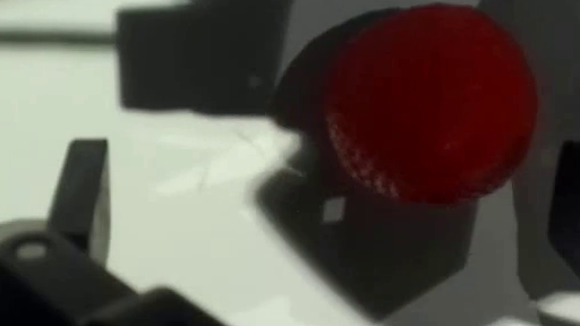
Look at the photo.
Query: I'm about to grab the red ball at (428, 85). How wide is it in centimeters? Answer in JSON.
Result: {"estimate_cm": 4.5}
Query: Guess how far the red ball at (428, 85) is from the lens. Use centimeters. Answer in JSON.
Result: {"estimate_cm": 16.9}
